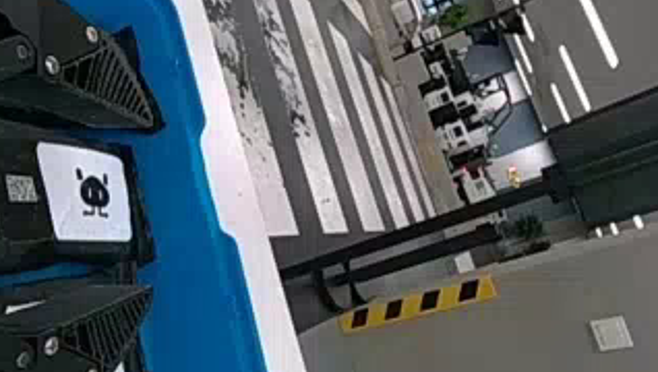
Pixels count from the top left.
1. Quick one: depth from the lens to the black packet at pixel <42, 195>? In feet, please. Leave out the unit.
0.7
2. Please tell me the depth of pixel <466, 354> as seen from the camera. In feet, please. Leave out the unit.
6.8
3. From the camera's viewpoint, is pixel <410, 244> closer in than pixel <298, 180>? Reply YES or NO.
NO
